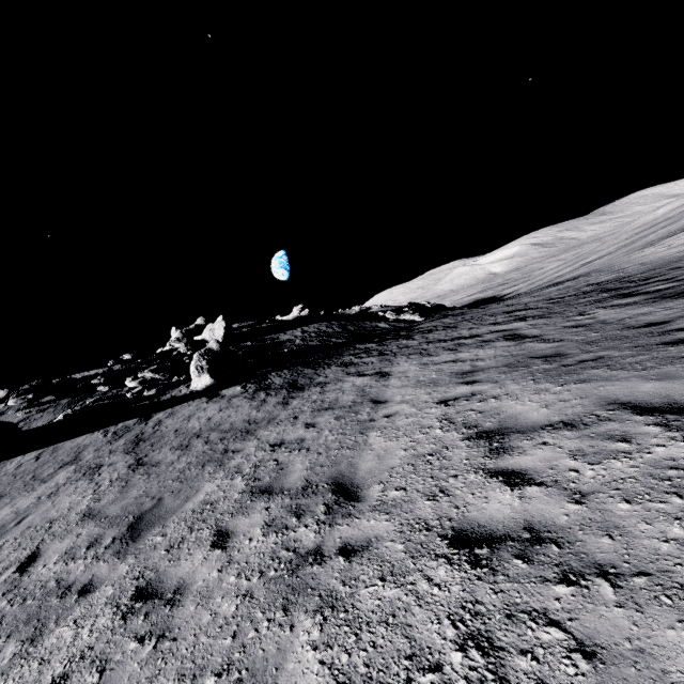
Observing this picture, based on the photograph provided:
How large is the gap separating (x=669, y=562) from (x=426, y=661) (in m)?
1.76

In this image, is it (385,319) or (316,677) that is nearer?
(316,677)

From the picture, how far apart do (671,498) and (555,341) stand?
724 cm

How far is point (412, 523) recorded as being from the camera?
3.84 m

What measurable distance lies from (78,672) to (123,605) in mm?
845

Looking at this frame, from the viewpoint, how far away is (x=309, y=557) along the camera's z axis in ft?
13.0

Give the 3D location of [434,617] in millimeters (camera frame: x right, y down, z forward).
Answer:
(704, 2095, 2604)

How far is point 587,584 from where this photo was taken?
7.79 ft

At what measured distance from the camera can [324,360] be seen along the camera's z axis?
18.9 meters

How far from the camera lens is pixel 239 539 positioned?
484 centimetres

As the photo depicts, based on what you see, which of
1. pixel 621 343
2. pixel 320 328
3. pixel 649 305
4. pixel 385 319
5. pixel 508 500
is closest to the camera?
pixel 508 500

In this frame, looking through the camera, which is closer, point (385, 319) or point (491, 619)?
point (491, 619)

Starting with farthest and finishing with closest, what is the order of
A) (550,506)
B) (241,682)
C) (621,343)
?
(621,343)
(550,506)
(241,682)

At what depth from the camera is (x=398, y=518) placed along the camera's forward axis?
4012 mm

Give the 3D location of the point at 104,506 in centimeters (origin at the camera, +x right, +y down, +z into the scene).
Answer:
(-517, 356, 743)

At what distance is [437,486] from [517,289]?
254 feet

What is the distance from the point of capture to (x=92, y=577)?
17.0 feet

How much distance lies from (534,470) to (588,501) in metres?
0.74

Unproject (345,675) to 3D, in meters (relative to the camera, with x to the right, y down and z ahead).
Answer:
(0.03, 2.40, 2.46)

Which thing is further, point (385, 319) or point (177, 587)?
point (385, 319)

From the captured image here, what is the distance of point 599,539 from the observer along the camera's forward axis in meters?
2.69

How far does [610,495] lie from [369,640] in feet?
8.03

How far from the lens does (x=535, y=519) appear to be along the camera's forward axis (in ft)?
10.4
